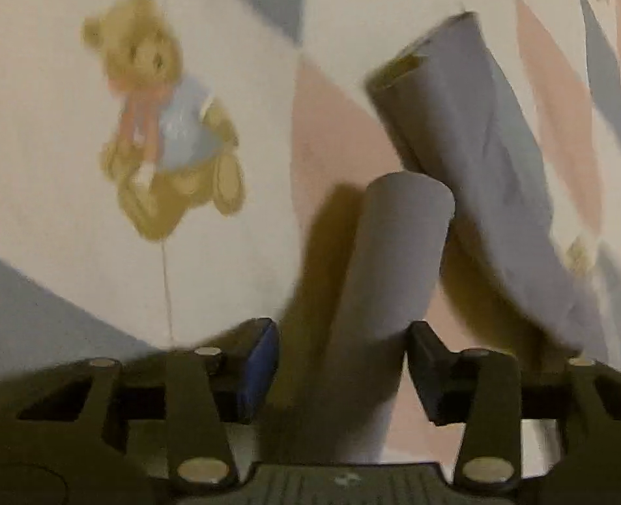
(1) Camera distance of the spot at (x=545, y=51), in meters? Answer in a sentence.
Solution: The spot at (x=545, y=51) appears at a camera distance of 0.332 m.
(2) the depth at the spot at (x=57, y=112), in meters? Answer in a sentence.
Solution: From where the picture was taken, the spot at (x=57, y=112) is about 0.112 m away.
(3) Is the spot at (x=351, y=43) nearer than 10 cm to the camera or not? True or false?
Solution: false
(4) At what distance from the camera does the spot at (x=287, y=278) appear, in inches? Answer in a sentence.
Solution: The spot at (x=287, y=278) sits 6.4 in from the camera.
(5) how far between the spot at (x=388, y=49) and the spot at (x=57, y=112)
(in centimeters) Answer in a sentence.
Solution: Measured in 3D, the distance from the spot at (x=388, y=49) to the spot at (x=57, y=112) is 14.7 cm.
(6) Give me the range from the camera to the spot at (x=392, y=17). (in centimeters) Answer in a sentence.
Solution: The camera sees the spot at (x=392, y=17) at a depth of 20.5 cm.
